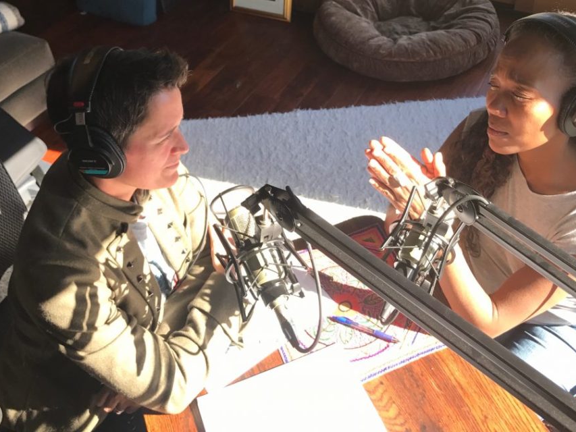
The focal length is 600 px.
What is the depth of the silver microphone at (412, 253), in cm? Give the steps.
Edges: (437, 182), (386, 324)
Real size across the line of sight ≈ 21.8 cm
Apparent size = √((437 − 386)² + (324 − 182)²) = 151 px
Depth = focal length × real size / apparent size = 600 × 21.8 / 151 = 86.6 cm
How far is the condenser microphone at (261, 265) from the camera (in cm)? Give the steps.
Edges: (265, 213), (289, 340)
Real size across the line of sight ≈ 18.5 cm
Apparent size = √((289 − 265)² + (340 − 213)²) = 129 px
Depth = focal length × real size / apparent size = 600 × 18.5 / 129 = 86.0 cm
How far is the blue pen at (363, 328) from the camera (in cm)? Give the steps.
Edges: (331, 316), (398, 342)
Real size across the line of sight ≈ 15.6 cm
Apparent size = √((398 − 331)² + (342 − 316)²) = 72 px
Depth = focal length × real size / apparent size = 600 × 15.6 / 72 = 130.0 cm
